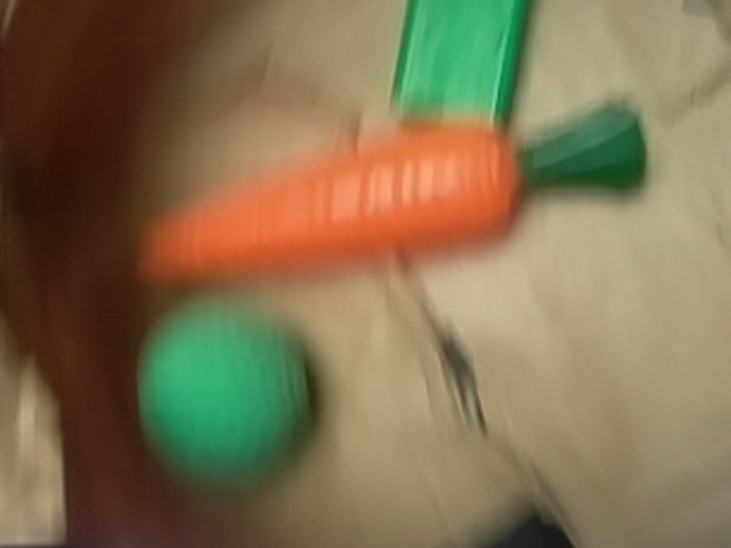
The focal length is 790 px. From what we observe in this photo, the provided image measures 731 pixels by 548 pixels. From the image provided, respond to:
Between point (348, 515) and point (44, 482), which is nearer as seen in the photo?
point (44, 482)

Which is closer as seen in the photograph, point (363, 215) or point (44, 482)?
point (44, 482)

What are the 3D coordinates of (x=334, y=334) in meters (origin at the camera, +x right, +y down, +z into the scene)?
(-0.008, 0.016, 0.213)

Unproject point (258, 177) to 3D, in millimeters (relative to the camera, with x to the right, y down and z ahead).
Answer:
(-29, -26, 220)

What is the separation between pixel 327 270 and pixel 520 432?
2.62 inches

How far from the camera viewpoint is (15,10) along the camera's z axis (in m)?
0.177

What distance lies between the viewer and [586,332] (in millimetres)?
195

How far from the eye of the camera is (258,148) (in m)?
0.221

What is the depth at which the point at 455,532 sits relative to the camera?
0.659 ft

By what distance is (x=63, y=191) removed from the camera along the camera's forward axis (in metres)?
0.235

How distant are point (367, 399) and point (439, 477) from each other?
1.10 inches

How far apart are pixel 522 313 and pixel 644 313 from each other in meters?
0.031

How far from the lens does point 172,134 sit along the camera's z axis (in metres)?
0.228

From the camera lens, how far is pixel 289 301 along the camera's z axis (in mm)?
216

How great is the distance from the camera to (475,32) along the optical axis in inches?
7.75

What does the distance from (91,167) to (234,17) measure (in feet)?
0.194

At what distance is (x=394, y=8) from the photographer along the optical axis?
21.3 centimetres

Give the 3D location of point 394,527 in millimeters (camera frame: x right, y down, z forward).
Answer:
(7, 67, 206)

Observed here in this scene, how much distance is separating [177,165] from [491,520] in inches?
5.11

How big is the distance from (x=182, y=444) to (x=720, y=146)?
14.8 centimetres
